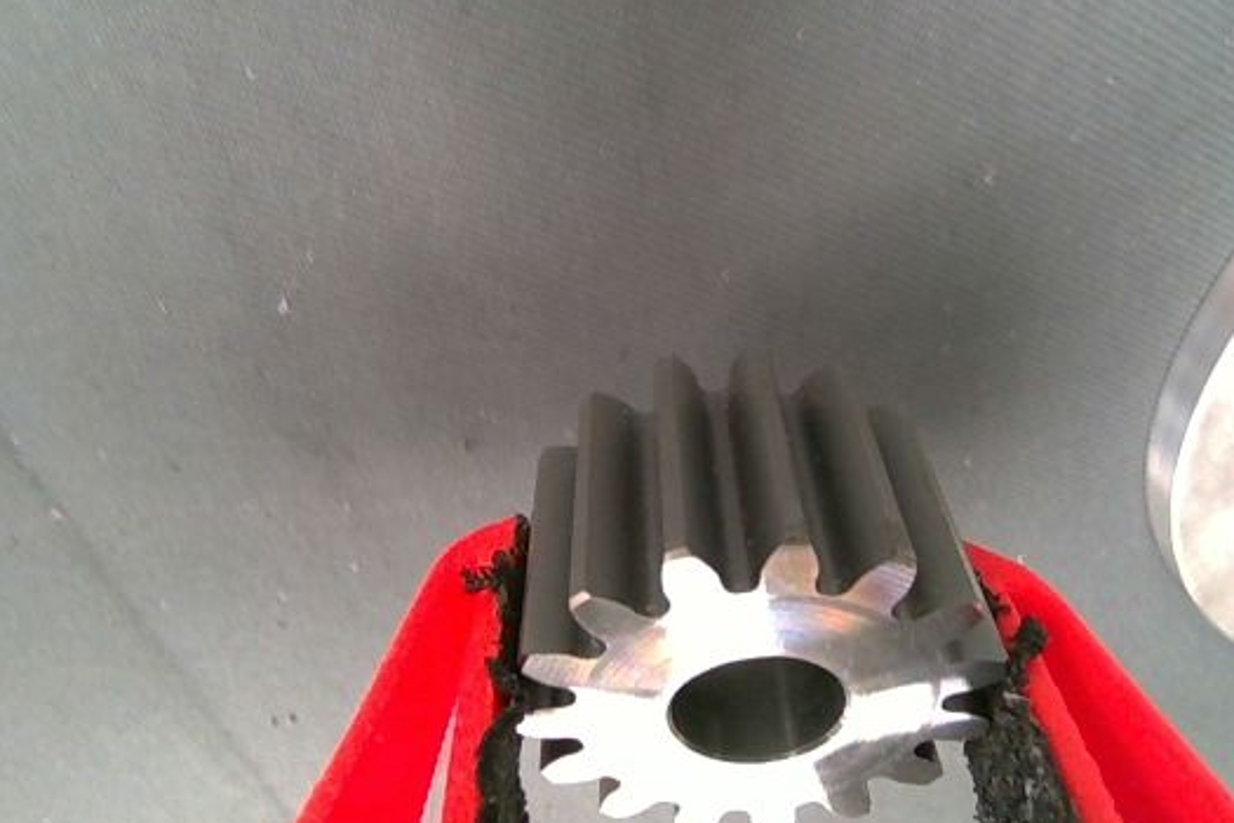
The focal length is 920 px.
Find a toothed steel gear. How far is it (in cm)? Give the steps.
Pixel: (758, 633)
Endpoints: (528, 592), (984, 602)
Size in pixels = √((984 - 528)² + (602 - 592)²) = 456 px
Actual size ≈ 3.8 cm
Depth = focal length · actual size / size in pixels = 920 · 3.8 / 456 = 7.7 cm
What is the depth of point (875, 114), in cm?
10.8
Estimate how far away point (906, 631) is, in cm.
7.4
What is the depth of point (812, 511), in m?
0.078
